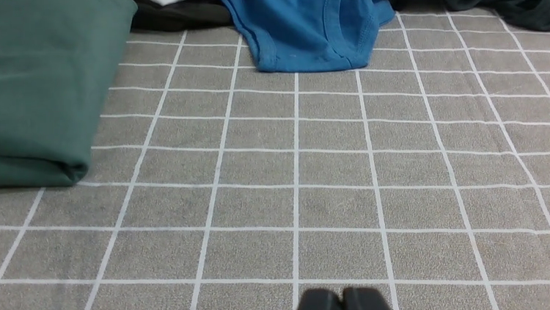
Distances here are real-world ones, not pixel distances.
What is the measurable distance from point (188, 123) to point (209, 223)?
0.103 m

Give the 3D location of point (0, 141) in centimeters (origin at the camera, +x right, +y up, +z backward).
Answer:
(-14.2, 0.7, -35.8)

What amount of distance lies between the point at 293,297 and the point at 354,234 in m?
0.054

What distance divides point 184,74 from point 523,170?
0.811 feet

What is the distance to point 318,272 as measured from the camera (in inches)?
12.51

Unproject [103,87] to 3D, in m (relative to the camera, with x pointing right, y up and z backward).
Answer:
(-0.107, 0.042, -0.426)

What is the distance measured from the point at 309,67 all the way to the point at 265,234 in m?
0.192

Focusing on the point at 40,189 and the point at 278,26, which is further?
the point at 278,26

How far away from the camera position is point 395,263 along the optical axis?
323mm

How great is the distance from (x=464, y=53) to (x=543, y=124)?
113mm

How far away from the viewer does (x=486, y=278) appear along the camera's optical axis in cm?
31.4

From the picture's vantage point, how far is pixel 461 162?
396 millimetres

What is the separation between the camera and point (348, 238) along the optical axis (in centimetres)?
33.7

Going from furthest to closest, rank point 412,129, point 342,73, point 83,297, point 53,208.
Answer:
point 342,73 → point 412,129 → point 53,208 → point 83,297

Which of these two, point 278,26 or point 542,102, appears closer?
point 542,102

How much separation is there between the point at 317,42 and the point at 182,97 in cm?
11.7

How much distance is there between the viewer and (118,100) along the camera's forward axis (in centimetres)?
45.8

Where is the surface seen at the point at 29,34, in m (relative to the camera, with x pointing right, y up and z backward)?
(-0.160, 0.079, -0.451)

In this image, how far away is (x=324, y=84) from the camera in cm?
48.0

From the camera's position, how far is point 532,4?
0.559m

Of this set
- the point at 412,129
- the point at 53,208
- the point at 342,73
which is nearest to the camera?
the point at 53,208

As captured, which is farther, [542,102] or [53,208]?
[542,102]

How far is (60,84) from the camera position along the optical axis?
1.301ft
